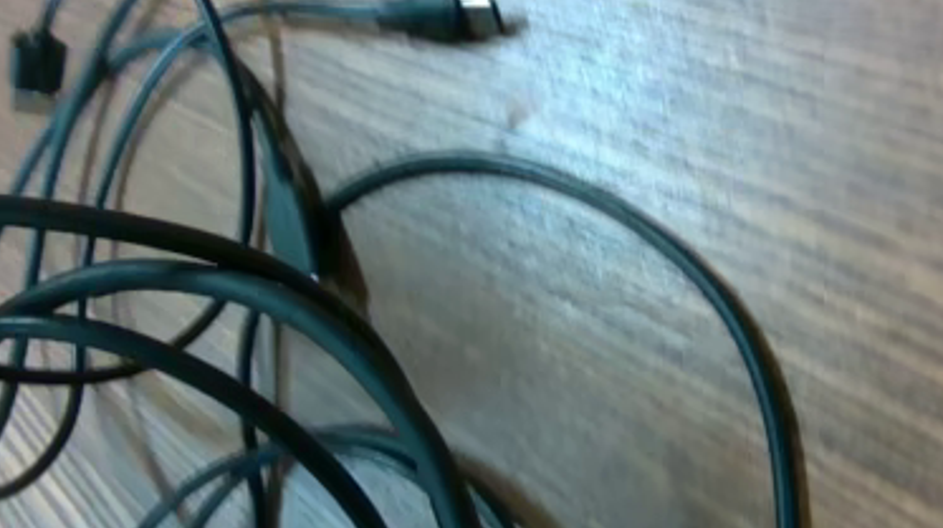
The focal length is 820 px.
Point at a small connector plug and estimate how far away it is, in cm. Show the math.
Location: (36, 49)
Edge pixels: (37, 31), (37, 102)
Span in the image = 102 - 31 = 71 px
Physical span ~ 2.1 cm
Distance from the camera = focal length * physical span / span in the image = 820 * 2.1 / 71 = 24.3 cm
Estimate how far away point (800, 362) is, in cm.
12.4
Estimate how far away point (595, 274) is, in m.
0.145
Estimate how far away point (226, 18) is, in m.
0.208
